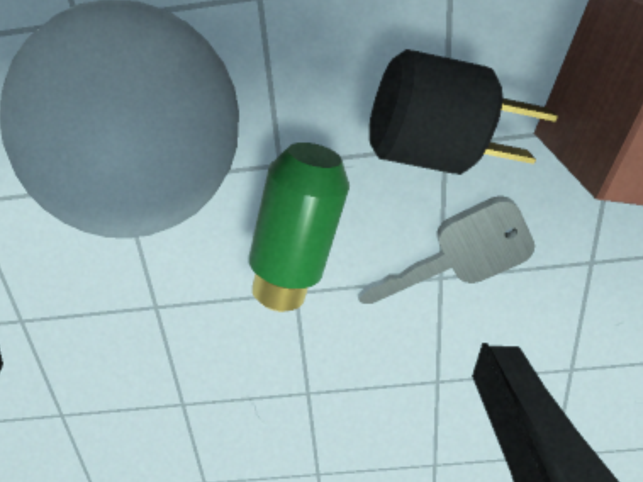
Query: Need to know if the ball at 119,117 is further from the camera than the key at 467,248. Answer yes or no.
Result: No
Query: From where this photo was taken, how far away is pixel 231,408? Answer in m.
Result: 0.246 meters
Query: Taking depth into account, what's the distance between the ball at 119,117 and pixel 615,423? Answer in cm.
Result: 23.4 centimeters
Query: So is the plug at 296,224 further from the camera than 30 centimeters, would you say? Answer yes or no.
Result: No
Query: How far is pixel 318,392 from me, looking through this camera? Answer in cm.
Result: 24.5 centimeters
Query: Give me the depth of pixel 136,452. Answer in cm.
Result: 25.6 centimeters
